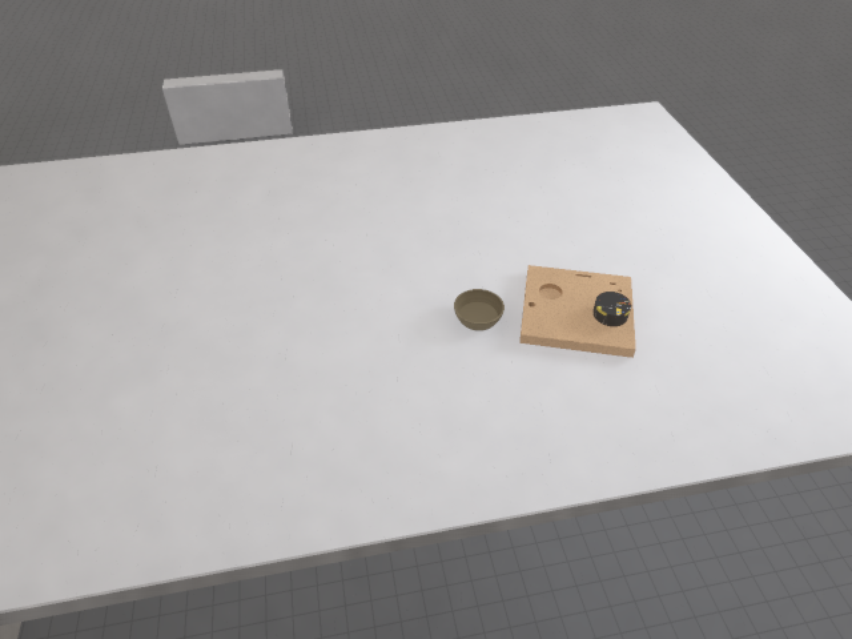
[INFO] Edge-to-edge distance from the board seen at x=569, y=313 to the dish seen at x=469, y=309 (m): 0.027 m
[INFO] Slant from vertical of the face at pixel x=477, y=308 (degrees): 87°
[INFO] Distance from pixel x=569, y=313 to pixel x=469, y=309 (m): 0.141 m
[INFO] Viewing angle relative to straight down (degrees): 45°
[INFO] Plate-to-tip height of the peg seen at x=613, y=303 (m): 0.022 m
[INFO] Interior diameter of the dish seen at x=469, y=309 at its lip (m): 0.066 m
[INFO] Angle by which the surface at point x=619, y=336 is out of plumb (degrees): 90°
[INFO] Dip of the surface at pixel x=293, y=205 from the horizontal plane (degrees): 0°
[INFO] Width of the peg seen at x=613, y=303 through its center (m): 0.048 m
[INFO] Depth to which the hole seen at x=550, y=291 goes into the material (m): 0.009 m
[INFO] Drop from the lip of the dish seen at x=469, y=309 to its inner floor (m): 0.018 m
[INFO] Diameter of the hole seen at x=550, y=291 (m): 0.034 m
